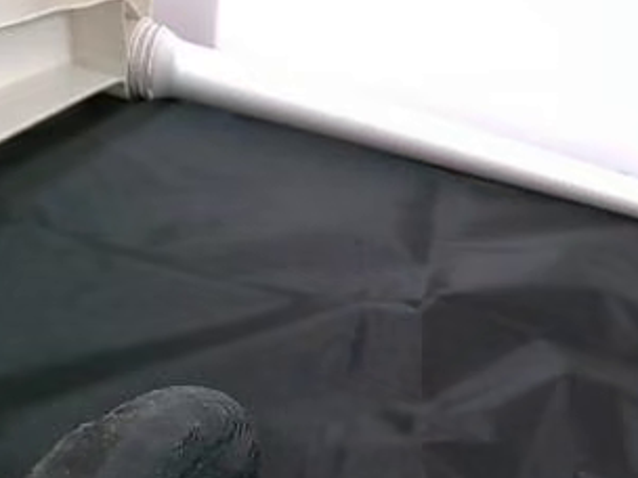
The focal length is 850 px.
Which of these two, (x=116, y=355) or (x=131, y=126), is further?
(x=131, y=126)

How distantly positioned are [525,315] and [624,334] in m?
0.053

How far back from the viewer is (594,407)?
1.116 feet

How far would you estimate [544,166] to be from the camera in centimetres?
59.5

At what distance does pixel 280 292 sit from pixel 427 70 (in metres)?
0.359

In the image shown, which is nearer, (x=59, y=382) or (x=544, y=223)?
(x=59, y=382)

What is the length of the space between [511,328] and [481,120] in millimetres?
329

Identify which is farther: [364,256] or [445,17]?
[445,17]

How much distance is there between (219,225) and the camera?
44.6 centimetres

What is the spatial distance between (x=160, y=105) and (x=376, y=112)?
5.78 inches

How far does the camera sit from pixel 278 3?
0.692 m

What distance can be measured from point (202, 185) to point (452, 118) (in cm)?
27.7

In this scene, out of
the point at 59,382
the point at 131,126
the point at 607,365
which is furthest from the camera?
the point at 131,126

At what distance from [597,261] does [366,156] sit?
0.178m

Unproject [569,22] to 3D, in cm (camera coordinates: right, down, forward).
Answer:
(19.5, -16.7, 66.1)

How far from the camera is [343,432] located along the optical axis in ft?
0.933

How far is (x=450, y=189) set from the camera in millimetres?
580

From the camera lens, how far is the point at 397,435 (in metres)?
0.290

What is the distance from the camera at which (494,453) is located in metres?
0.290

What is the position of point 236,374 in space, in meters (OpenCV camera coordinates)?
(-0.029, 0.048, 0.307)

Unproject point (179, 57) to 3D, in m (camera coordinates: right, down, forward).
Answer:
(-0.091, -0.120, 0.601)

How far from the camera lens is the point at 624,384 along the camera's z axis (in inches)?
14.37

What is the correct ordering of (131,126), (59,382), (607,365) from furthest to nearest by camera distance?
1. (131,126)
2. (607,365)
3. (59,382)
